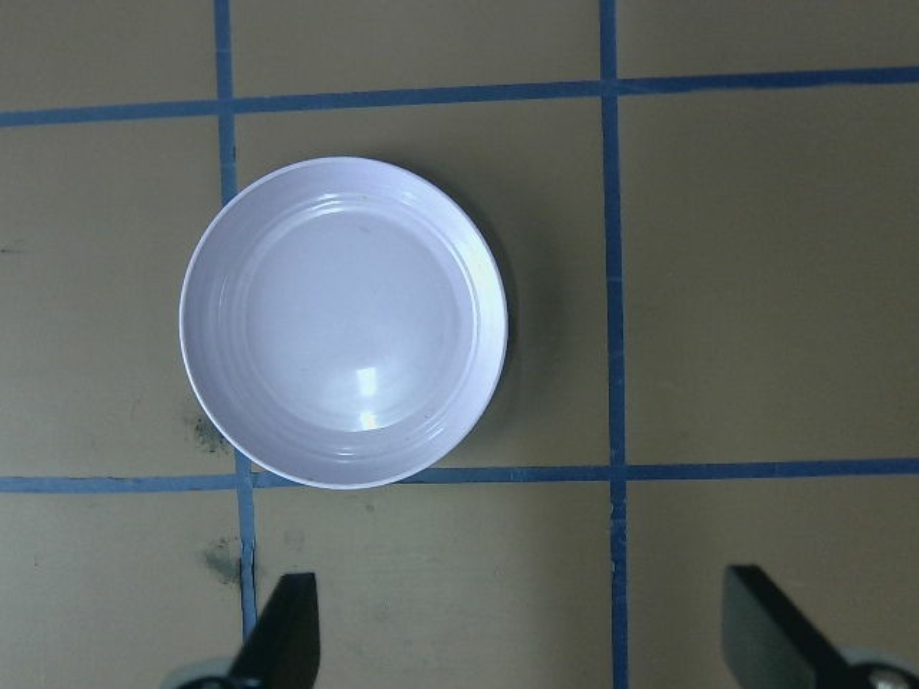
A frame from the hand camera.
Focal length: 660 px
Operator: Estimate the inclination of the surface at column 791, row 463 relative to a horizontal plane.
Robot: 0 degrees
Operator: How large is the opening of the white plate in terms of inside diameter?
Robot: 19 centimeters
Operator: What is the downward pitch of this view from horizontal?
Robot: 85 degrees
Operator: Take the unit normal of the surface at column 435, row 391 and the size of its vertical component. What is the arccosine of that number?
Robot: 13 degrees
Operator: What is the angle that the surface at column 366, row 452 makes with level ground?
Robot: 34 degrees
